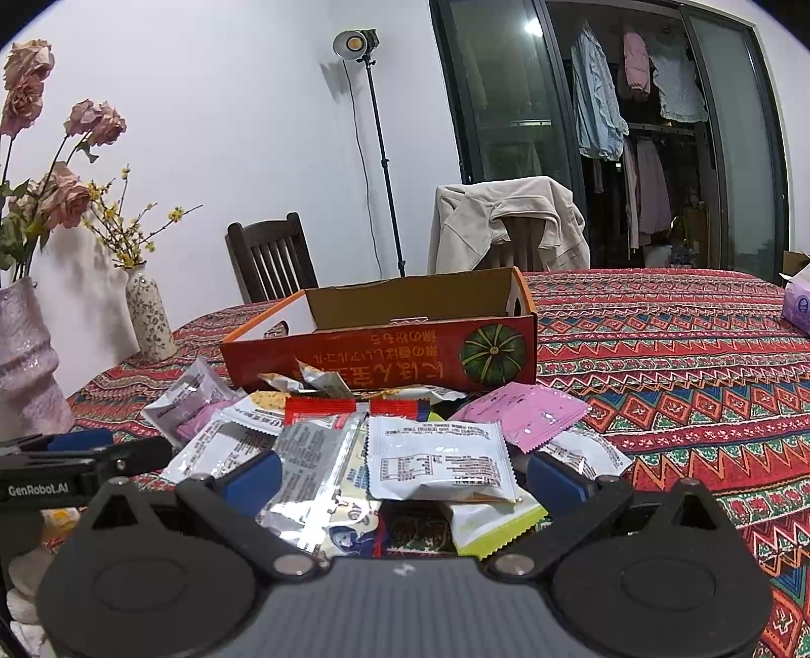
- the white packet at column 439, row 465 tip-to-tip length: 0.082 metres
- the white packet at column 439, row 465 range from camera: 0.197 metres
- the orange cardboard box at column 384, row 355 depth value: 0.341 metres
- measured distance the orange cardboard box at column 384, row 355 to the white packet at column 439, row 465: 0.161 metres
